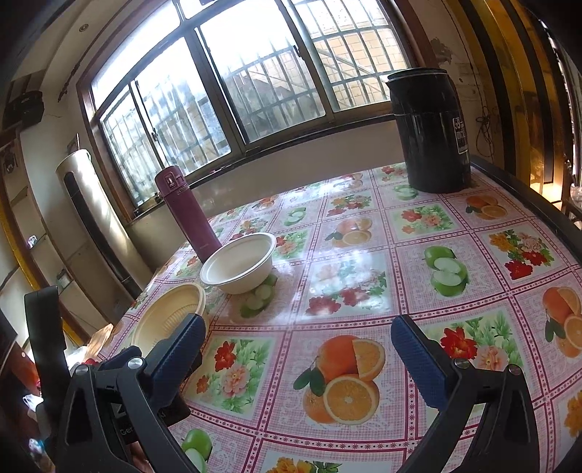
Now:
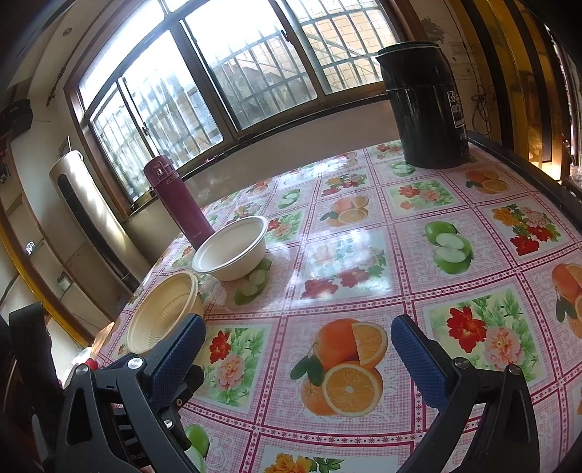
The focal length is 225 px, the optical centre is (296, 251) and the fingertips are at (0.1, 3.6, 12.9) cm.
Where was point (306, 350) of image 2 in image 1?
[308, 363]
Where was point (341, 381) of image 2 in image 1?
[341, 392]
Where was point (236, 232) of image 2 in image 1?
[244, 247]
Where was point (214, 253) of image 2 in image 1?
[222, 266]
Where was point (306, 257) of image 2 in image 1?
[311, 275]
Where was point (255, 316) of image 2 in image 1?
[260, 329]
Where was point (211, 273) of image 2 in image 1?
[218, 285]
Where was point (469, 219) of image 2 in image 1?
[466, 244]
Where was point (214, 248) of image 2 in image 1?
[221, 261]
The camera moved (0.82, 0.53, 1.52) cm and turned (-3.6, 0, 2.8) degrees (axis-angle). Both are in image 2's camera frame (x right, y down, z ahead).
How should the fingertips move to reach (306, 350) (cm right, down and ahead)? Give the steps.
In image 1: (308, 363)
Lens distortion: small
Without the rotation = (308, 363) rotated by (3.6, 0, -2.8) degrees = (313, 345)
Shift in x = 313 - 306 = 7 px, too small to triangulate
Estimated depth ≈ 18.7 cm
Right of the camera ≈ 0.8 cm
Down from the camera ≈ 8.9 cm
Offset = (right, down, depth) - fingertips = (0.8, 8.9, 18.7) - (0.1, 3.6, 12.9) = (0.7, 5.3, 5.8) cm
Between the fingers? no
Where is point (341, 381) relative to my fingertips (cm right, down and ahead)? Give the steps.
In image 1: (341, 392)
Lens distortion: too large to triangulate
Estimated depth ≈ 15.1 cm
Right of the camera ≈ 3.5 cm
Down from the camera ≈ 10.1 cm
Offset = (right, down, depth) - fingertips = (3.5, 10.1, 15.1) - (0.1, 3.6, 12.9) = (3.4, 6.5, 2.2) cm
Between the fingers? no
